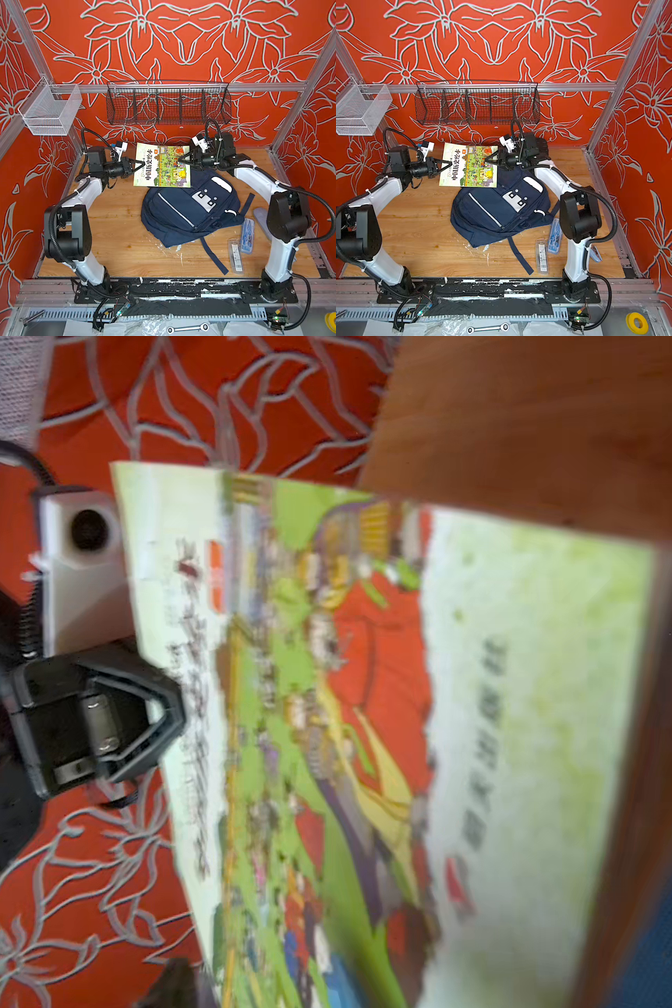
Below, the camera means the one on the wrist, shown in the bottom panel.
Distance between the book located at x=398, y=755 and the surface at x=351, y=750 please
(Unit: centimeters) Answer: 1.5 cm
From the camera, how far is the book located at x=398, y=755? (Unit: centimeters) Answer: 6.8 cm
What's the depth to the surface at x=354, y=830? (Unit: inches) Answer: 3.3 in
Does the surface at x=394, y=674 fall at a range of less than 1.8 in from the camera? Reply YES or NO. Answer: NO
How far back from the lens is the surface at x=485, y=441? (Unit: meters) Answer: 0.451 m
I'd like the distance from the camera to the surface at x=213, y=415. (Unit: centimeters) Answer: 62.6 cm
